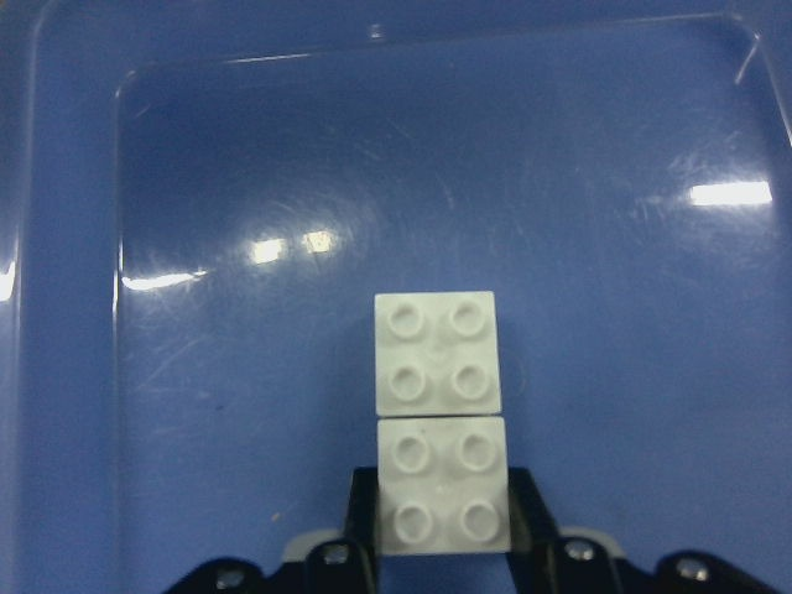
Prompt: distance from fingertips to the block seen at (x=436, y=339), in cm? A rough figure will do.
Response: 5 cm

